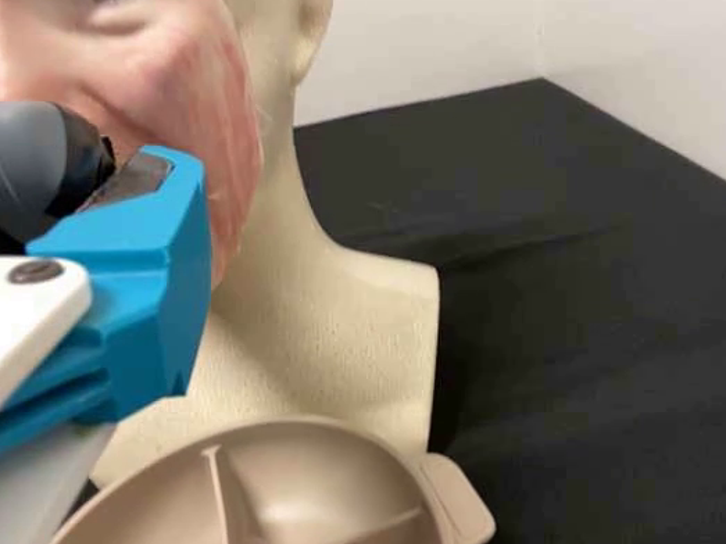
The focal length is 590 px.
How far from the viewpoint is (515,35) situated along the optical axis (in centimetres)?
91.3

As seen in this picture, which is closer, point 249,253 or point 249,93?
point 249,93

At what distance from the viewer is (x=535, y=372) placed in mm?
367

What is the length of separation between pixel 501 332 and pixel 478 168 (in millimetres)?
313

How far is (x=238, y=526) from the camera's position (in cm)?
28.7

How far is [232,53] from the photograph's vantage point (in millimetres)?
219

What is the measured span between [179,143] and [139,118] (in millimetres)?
15

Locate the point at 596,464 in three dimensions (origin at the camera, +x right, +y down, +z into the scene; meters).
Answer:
(0.119, 0.098, 0.301)

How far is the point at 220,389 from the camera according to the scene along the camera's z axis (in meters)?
0.328

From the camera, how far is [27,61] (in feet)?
0.623

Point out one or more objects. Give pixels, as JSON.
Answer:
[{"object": "spoon", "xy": [27, 160]}]

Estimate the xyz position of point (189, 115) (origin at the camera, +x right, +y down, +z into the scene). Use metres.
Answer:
(-0.060, -0.055, 0.213)

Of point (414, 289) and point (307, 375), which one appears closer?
point (307, 375)

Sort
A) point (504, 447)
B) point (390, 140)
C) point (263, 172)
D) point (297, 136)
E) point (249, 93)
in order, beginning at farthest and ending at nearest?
point (297, 136) → point (390, 140) → point (504, 447) → point (263, 172) → point (249, 93)

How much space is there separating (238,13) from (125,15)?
50mm

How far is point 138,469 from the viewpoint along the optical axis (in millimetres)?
297

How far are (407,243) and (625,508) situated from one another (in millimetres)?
319

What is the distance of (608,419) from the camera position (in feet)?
1.061
